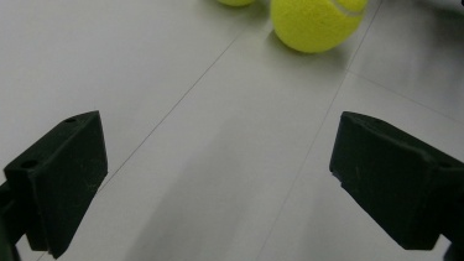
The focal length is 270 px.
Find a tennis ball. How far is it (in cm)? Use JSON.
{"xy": [313, 22], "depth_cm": 18.2}
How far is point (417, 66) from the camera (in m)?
0.231
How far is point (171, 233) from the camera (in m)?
0.142
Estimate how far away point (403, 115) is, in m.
0.201
